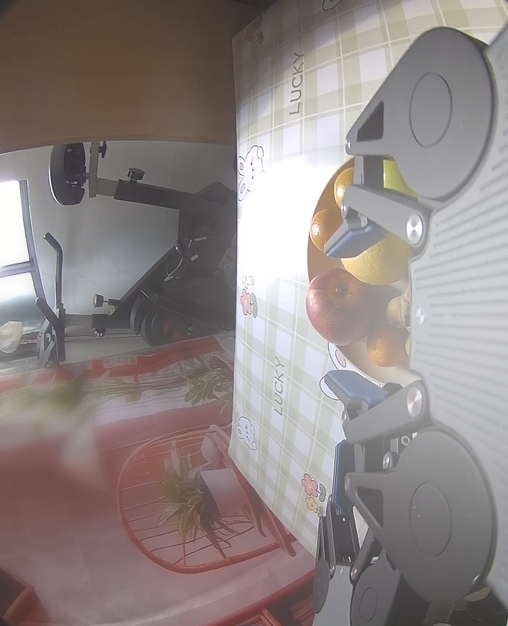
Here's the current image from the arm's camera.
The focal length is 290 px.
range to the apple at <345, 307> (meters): 0.222
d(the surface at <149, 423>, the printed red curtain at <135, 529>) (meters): 0.349
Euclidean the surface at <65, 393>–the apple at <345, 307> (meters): 1.030
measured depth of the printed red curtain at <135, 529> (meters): 0.540
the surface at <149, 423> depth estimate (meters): 0.827
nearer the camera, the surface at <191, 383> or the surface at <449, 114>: surface at <449, 114>
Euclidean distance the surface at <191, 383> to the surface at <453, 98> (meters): 1.105
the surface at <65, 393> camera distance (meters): 0.869
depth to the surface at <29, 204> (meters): 0.859
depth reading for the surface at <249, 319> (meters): 0.465
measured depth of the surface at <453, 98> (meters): 0.035
